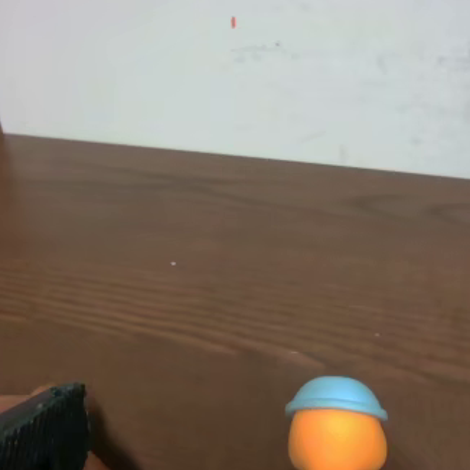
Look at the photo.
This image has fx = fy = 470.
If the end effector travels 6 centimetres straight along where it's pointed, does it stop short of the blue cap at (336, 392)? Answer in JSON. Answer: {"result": true}
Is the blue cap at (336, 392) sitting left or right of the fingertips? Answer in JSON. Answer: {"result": "right"}
